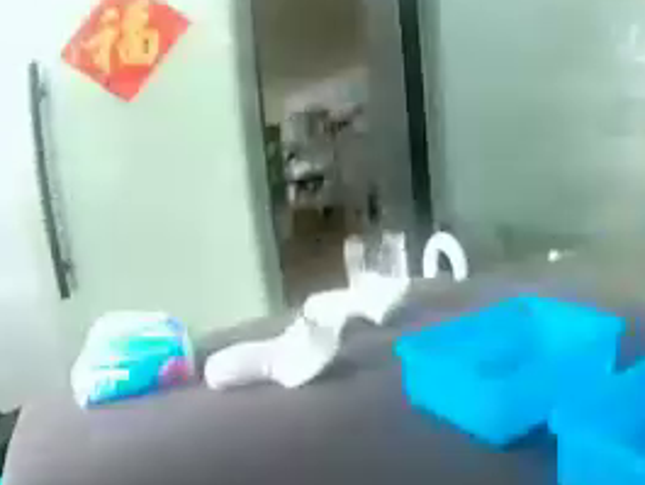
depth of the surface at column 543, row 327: 0.444m
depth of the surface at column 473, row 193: 0.795m
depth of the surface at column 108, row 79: 1.550m
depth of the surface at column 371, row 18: 0.882m
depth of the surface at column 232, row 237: 1.740m
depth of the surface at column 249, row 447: 0.371m
